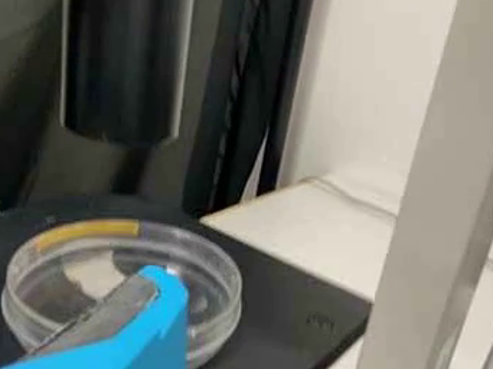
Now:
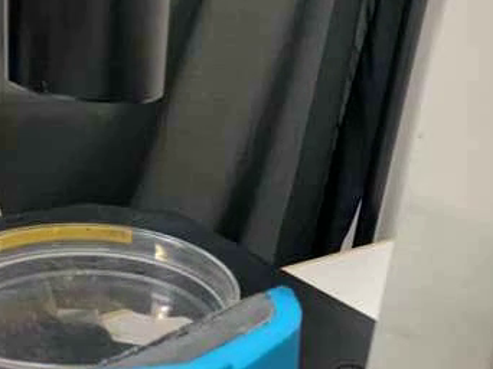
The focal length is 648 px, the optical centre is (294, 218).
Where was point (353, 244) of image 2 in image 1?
[259, 189]
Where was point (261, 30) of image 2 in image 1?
out of view
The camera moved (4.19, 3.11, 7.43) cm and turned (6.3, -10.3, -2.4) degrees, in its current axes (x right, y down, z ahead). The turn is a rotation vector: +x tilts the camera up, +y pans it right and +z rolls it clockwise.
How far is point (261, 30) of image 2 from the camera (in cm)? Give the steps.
In image 1: out of view, so can't triangulate
Depth ≈ 85.4 cm
